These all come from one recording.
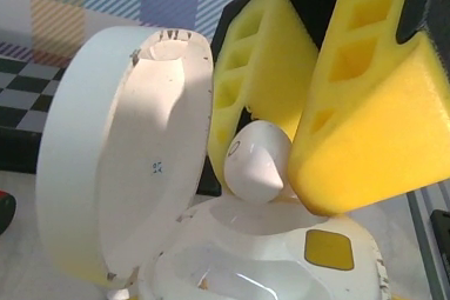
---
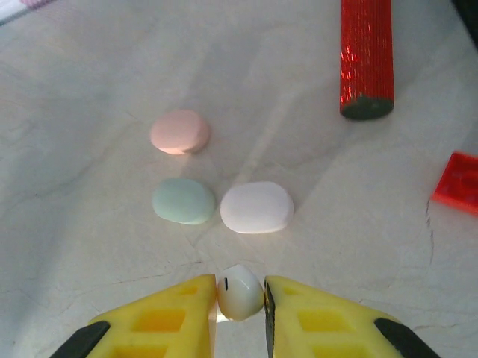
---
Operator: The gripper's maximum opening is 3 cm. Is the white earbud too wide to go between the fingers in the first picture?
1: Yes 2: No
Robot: 2
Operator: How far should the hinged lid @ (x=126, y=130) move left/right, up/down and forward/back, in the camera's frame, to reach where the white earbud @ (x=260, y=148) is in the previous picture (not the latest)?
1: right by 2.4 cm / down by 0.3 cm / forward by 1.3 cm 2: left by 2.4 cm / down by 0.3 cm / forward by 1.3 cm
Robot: 1
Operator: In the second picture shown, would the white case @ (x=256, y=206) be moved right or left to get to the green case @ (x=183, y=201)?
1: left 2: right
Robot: 1
